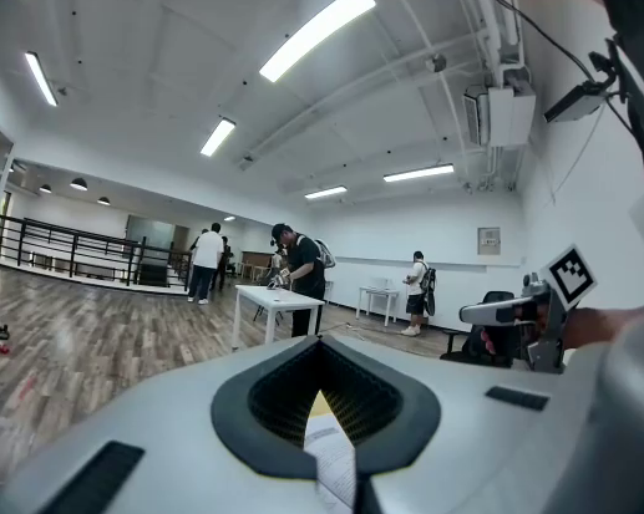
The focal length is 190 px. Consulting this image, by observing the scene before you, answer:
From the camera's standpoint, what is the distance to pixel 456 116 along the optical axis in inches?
62.77

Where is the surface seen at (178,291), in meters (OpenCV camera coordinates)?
(-3.150, 0.804, 3.546)

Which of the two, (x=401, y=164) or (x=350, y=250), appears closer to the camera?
(x=401, y=164)

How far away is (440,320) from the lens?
3664mm

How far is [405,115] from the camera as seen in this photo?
2.314 meters

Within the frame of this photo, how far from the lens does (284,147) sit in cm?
352.6

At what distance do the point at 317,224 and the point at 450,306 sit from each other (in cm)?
450.6

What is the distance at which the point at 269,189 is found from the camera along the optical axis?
5.121 metres

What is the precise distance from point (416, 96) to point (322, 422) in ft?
10.788

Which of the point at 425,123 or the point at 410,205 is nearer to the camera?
the point at 425,123

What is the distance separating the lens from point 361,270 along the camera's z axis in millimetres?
5092

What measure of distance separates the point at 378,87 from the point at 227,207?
405.1cm

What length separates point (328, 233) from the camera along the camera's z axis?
5904 millimetres

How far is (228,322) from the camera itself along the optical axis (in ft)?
8.965

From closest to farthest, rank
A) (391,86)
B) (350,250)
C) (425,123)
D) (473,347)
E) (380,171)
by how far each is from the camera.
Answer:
(473,347) < (391,86) < (425,123) < (380,171) < (350,250)

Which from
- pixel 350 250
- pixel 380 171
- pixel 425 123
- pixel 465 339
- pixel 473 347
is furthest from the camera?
pixel 350 250

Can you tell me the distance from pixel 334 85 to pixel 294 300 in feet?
9.230

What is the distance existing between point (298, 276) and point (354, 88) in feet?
8.593

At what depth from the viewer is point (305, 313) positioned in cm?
204.1

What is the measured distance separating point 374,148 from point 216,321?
4118 millimetres

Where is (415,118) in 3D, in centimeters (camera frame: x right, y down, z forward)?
(146.5, -212.7, 234.2)

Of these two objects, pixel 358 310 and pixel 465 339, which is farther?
pixel 358 310

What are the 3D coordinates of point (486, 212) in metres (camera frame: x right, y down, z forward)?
(3.479, -0.907, 3.205)
